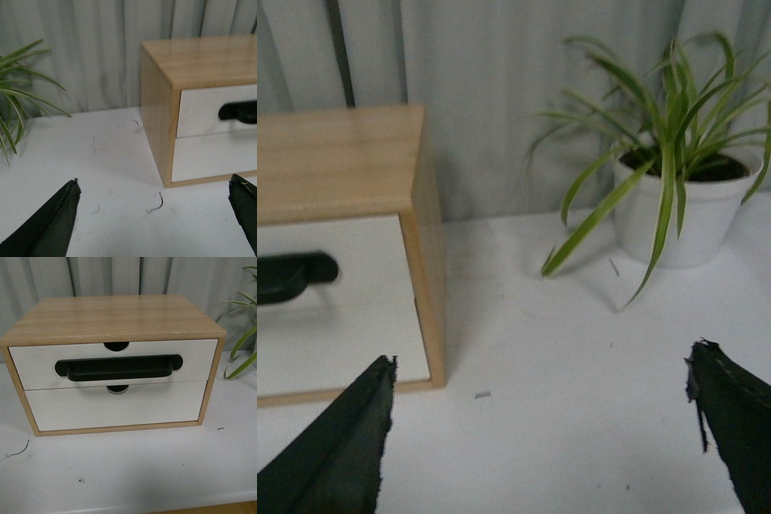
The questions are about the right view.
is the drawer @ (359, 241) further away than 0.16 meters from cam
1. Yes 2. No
1. Yes
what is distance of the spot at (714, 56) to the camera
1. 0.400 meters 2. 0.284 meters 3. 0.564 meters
3. 0.564 meters
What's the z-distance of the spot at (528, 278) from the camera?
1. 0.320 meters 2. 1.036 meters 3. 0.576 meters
3. 0.576 meters
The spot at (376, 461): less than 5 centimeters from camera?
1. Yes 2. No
2. No
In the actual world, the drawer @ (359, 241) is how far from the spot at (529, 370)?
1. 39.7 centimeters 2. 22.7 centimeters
2. 22.7 centimeters
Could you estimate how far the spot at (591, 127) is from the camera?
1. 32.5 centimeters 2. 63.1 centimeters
2. 63.1 centimeters
